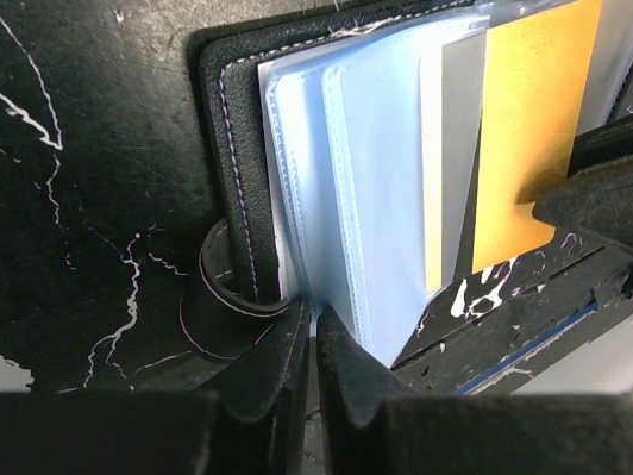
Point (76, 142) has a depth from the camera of 0.090m.
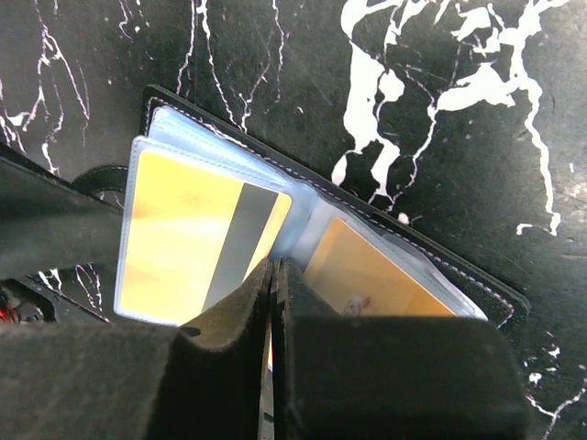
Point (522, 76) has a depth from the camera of 0.093m.
